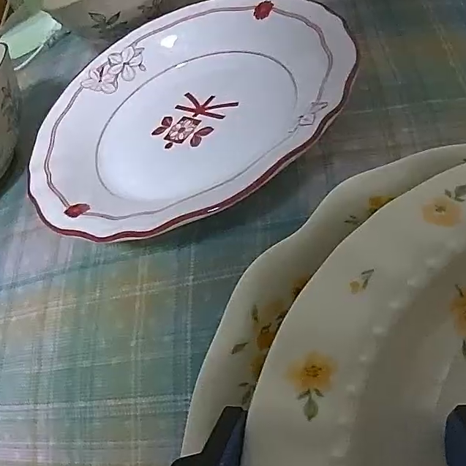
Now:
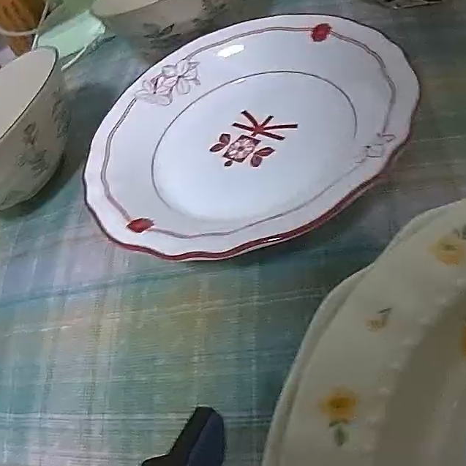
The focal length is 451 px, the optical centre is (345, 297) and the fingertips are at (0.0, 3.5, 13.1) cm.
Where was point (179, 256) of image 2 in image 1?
[110, 237]
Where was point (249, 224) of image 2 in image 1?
[179, 201]
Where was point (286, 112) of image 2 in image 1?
[228, 91]
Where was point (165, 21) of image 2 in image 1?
[111, 10]
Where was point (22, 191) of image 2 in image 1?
out of view
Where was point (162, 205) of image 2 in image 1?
[103, 190]
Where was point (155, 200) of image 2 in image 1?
[97, 186]
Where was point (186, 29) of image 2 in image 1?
[133, 17]
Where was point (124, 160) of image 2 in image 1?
[69, 149]
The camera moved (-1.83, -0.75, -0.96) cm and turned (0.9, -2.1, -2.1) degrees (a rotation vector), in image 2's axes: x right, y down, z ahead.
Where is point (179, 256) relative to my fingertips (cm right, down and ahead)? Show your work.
In image 1: (110, 237)
Lens distortion: too large to triangulate
Estimated depth ≈ 16.7 cm
Right of the camera ≈ -6.5 cm
Down from the camera ≈ -1.6 cm
From the fingertips = (right, down, depth) - fingertips = (-6.5, -1.6, 16.7) - (0.0, 3.5, 13.1) = (-6.5, -5.1, 3.6) cm
Between the fingers? no
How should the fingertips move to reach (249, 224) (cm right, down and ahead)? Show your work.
In image 1: (179, 201)
Lens distortion: too large to triangulate
Estimated depth ≈ 17.3 cm
Right of the camera ≈ -3.8 cm
Down from the camera ≈ -2.9 cm
From the fingertips = (right, down, depth) - fingertips = (-3.8, -2.9, 17.3) - (0.0, 3.5, 13.1) = (-3.8, -6.4, 4.2) cm
Between the fingers? no
